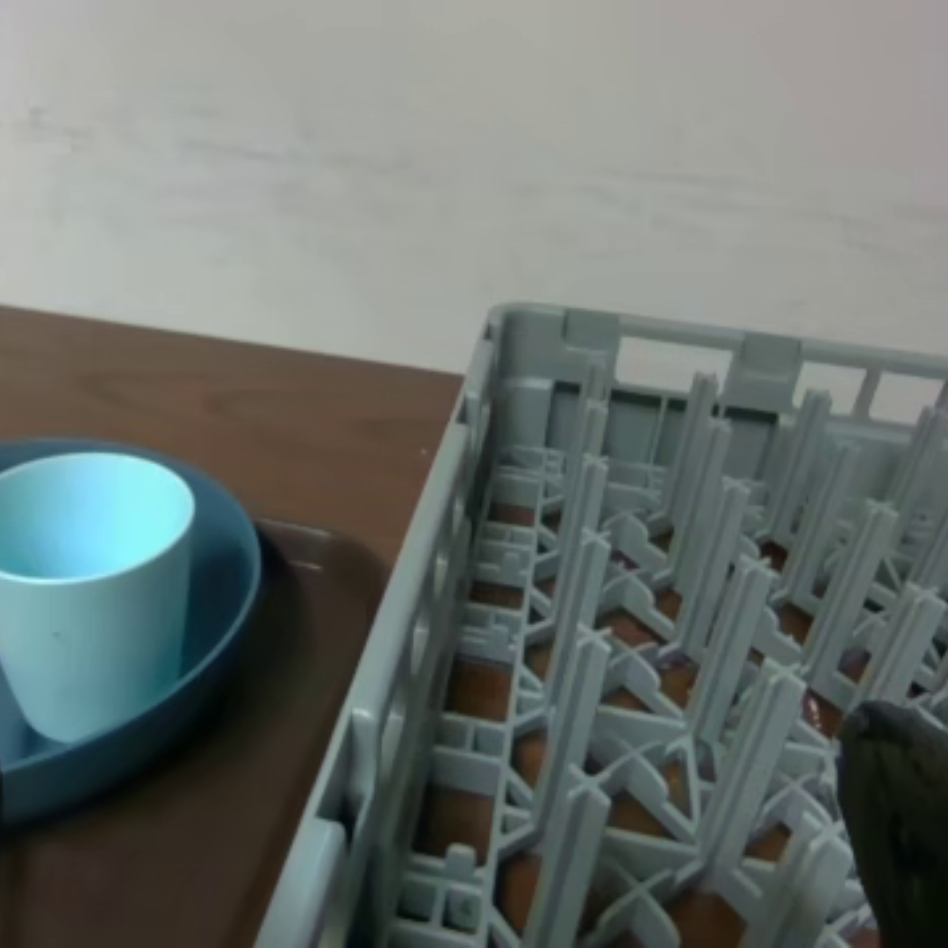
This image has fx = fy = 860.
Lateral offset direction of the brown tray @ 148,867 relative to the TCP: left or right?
Hmm, left.
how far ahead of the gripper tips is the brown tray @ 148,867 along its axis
Around 0.120 metres forward.
